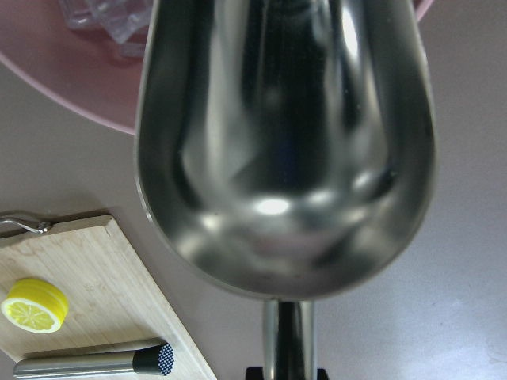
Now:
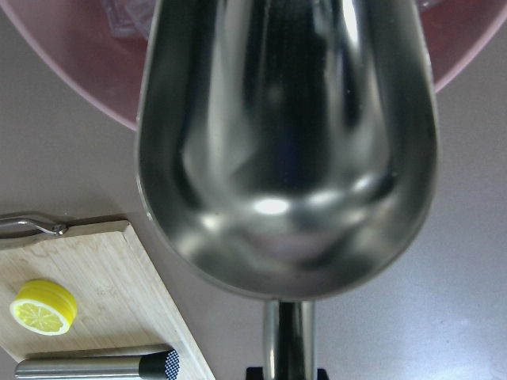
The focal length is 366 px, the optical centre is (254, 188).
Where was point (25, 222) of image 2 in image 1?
[10, 221]
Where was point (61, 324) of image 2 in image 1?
[53, 322]
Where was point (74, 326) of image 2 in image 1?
[67, 324]
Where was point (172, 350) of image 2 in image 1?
[165, 344]
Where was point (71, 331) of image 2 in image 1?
[65, 328]
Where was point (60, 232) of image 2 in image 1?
[44, 229]
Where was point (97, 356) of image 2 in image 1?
[93, 353]
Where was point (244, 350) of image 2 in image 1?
[238, 341]
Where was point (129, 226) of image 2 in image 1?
[112, 221]
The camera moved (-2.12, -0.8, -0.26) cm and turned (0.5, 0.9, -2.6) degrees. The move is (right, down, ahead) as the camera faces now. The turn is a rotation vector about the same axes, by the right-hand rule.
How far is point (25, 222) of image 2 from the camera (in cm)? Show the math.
Match in image 1: (10, 221)
Lens distortion: small
Without the rotation = (10, 221) rotated by (-0.5, -0.9, 2.6) degrees = (0, 213)
Shift in x = 0 - 25 = -25 px
Pixels from centre = 0 - 254 = -254 px
Depth = (focal length × move right - pixels from centre × move ahead) / shift = (366 × (-2.12) - (-254) × (-0.26)) / (-25) = (-775.92 - 66.04) / (-25) = -841.96 / (-25) = 33.7 cm
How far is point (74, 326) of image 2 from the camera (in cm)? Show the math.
Match in image 1: (67, 324)
Lens distortion: small
Without the rotation = (67, 324) rotated by (-0.5, -0.9, 2.6) degrees = (53, 320)
Shift in x = 53 - 74 = -21 px
Pixels from centre = 53 - 254 = -201 px
Depth = (focal length × move right - pixels from centre × move ahead) / shift = (366 × (-2.12) - (-201) × (-0.26)) / (-21) = (-775.92 - 52.26) / (-21) = -828.18 / (-21) = 39.4 cm
